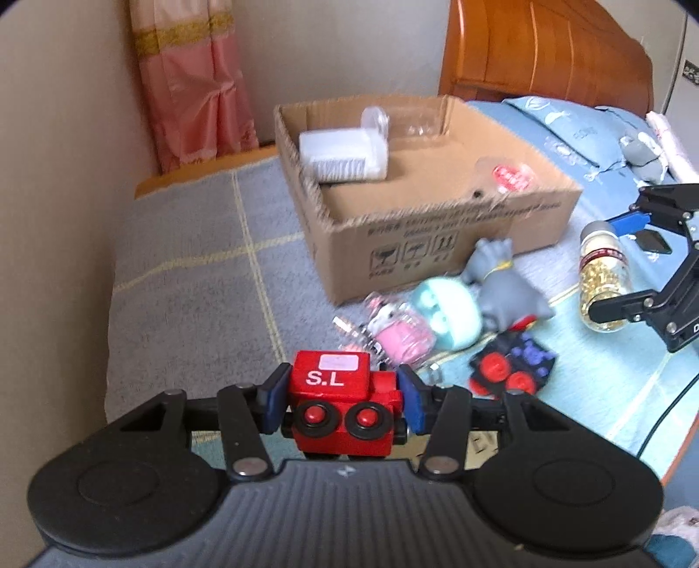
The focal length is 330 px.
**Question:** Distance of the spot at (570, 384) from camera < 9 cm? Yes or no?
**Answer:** No

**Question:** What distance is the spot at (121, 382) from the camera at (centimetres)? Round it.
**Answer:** 19 cm

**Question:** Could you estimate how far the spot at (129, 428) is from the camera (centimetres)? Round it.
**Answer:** 7 cm

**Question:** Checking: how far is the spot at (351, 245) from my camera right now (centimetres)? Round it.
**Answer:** 19 cm

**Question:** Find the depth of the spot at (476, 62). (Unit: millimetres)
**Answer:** 792 mm

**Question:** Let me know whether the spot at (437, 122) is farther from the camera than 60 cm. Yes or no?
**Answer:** No

